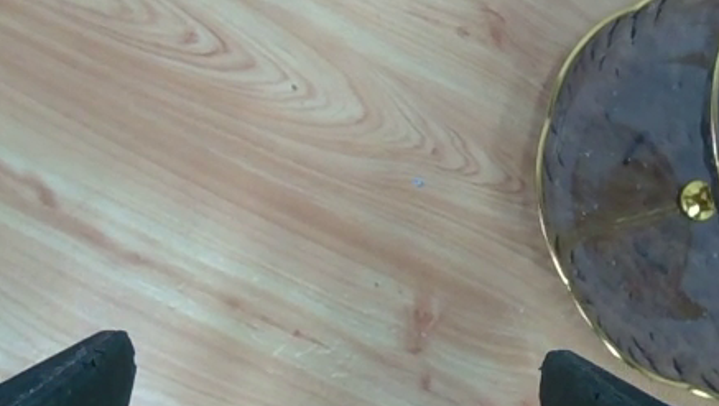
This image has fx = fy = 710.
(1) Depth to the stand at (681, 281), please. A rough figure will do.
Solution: 17 in
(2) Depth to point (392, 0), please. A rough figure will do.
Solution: 17 in
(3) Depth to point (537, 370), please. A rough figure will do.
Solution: 16 in
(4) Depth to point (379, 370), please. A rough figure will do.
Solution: 15 in
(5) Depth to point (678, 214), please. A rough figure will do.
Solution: 17 in
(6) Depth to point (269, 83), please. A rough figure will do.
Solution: 16 in
